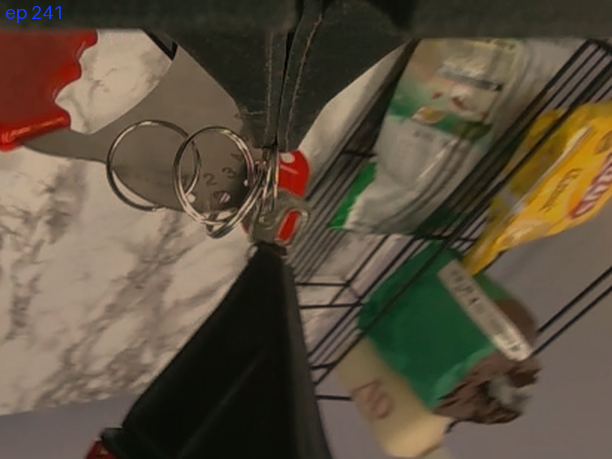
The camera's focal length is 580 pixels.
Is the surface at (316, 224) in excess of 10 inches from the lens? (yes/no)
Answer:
Yes.
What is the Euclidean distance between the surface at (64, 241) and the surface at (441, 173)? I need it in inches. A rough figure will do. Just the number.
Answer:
14
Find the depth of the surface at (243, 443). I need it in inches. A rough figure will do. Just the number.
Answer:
7
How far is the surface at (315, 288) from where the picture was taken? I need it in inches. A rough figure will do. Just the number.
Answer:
33
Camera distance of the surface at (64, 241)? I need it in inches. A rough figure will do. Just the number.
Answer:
20
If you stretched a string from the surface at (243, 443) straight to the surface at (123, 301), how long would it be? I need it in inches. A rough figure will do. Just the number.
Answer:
19
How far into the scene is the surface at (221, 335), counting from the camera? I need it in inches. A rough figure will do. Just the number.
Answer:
8
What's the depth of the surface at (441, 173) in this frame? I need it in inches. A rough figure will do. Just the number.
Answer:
22
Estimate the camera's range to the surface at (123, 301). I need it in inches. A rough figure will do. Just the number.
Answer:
25
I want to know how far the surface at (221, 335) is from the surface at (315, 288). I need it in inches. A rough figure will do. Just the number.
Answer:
25
